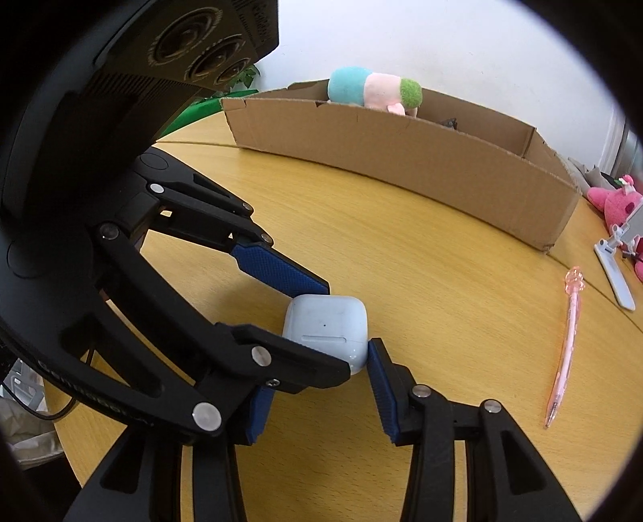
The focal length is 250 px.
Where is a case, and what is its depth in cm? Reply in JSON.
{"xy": [328, 327], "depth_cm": 11.5}
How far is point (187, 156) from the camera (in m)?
0.357
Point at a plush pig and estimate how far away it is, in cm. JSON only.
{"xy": [374, 90], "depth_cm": 34.4}
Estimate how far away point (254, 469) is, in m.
0.095
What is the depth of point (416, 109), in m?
0.388
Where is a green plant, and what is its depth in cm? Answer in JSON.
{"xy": [241, 78], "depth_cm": 94.6}
